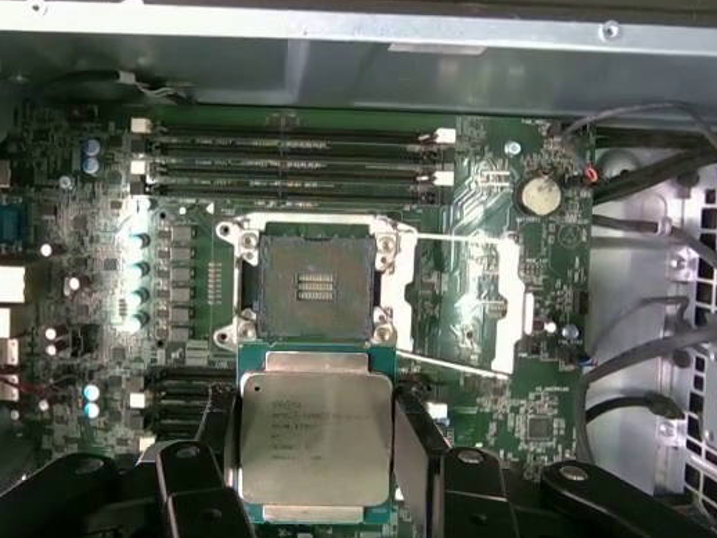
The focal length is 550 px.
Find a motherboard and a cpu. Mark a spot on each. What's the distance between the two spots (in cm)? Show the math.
Motherboard: pixel (471, 347), depth ≈ 28.8 cm
Cpu: pixel (313, 425), depth ≈ 15.0 cm
Difference in the image plane ≈ 9.1 cm
Depth difference = 28.8 − 15.0 = 13.8 cm
Total distance = √(difference in the image plane² + depth difference²) = √(9.1² + 13.8²) = 16.5 cm
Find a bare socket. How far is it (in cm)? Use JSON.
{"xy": [316, 284], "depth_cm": 28.2}
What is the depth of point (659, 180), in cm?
29.1
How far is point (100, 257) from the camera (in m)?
0.28
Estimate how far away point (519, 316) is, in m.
0.23
